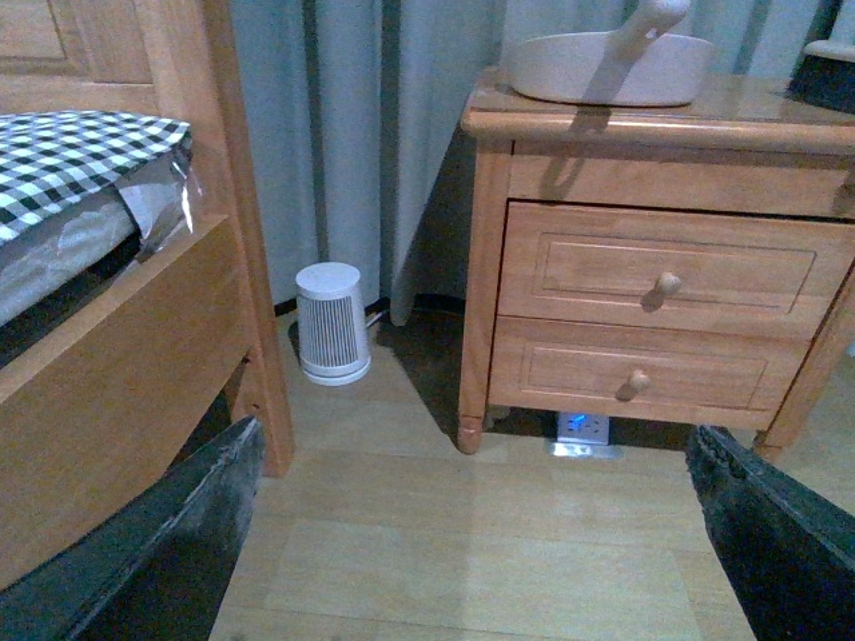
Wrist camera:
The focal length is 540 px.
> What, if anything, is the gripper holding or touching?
Nothing.
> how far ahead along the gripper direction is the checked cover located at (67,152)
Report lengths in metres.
Around 0.314 m to go.
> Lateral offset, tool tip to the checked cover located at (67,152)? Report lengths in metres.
Roughly 0.267 m left.
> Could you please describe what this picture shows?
The picture shows a room with a wooden bed frame on the left, a small white ribbed cylindrical device on the floor before blue-grey curtains, and a wooden chest of drawers with a pale round object on top, viewed between two dark gripper fingers.
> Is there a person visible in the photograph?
No, there is not.
